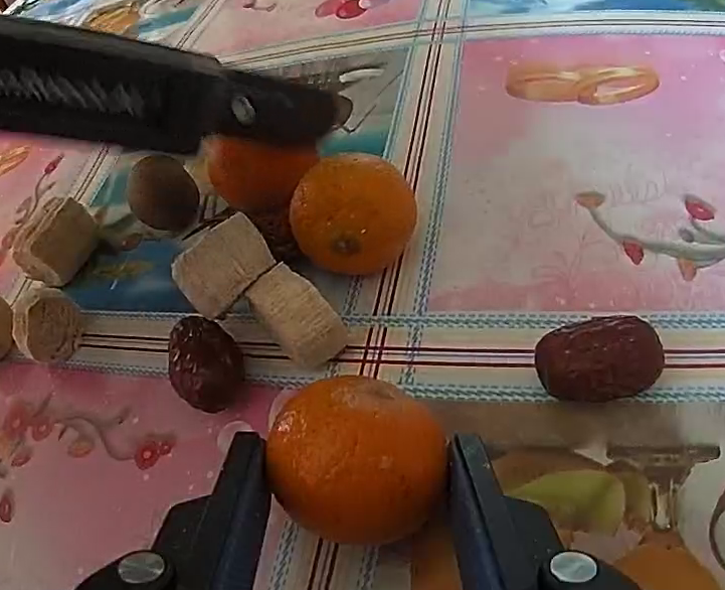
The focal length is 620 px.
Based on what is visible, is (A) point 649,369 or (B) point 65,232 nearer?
(A) point 649,369

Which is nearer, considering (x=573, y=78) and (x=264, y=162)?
(x=264, y=162)

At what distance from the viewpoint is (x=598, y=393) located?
0.387 ft

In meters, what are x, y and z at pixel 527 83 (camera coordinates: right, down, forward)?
(0.056, -0.071, 0.196)

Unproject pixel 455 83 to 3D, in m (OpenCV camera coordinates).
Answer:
(0.032, -0.073, 0.205)

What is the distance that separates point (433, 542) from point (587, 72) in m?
0.158

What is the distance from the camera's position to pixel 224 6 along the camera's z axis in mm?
310

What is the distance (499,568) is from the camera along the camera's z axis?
79 millimetres

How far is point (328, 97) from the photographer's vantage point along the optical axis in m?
0.160

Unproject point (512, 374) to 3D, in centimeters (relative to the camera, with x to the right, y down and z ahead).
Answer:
(3.3, 1.8, 13.5)

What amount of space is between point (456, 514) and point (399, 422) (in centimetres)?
2.0

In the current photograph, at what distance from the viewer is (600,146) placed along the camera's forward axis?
0.170 m

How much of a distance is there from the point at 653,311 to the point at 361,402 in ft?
0.240

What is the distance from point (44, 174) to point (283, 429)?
208 mm

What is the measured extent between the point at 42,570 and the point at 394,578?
0.091 metres

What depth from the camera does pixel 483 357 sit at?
0.456 feet

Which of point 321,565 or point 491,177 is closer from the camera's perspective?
point 321,565

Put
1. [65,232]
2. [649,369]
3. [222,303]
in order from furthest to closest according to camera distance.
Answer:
[65,232]
[222,303]
[649,369]

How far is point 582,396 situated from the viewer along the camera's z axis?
0.392ft

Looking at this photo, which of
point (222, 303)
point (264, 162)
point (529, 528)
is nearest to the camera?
point (529, 528)

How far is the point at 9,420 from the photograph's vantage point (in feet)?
0.546

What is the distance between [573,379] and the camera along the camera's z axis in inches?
4.67

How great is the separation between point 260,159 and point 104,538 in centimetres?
10.8
